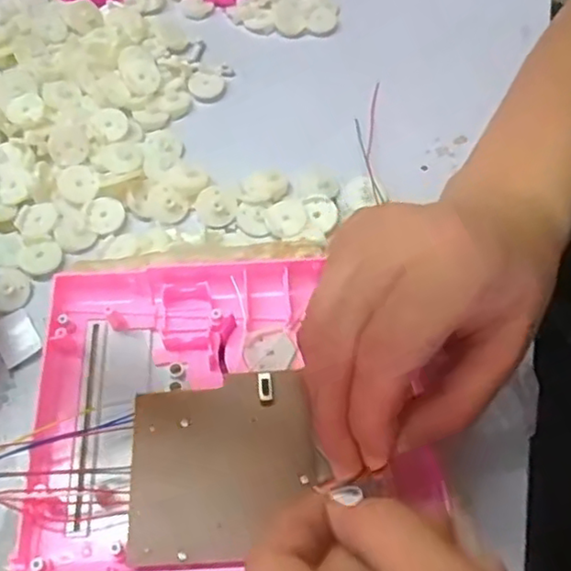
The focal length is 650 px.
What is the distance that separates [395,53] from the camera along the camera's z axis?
445mm

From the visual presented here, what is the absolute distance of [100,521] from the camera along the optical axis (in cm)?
25.5

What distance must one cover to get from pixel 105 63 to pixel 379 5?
0.203m

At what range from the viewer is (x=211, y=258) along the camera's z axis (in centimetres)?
30.8

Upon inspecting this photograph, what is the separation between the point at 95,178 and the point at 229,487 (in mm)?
196

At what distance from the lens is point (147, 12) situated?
0.452 metres

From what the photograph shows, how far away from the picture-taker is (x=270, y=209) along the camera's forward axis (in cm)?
36.4

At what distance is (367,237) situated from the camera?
0.230 meters

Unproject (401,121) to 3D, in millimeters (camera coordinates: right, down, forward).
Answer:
(72, -104, 411)

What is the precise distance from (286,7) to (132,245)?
22.0cm

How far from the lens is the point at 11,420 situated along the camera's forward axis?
304mm

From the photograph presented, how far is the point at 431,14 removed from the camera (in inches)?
18.44

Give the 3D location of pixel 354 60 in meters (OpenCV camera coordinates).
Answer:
(0.046, -0.153, 0.439)

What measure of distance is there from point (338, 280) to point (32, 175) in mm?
220

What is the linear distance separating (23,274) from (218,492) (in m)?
0.165

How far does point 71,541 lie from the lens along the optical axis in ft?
0.820

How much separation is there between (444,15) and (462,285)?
13.03 inches

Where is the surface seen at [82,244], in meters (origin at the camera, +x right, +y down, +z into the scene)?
(-0.113, -0.023, 0.352)
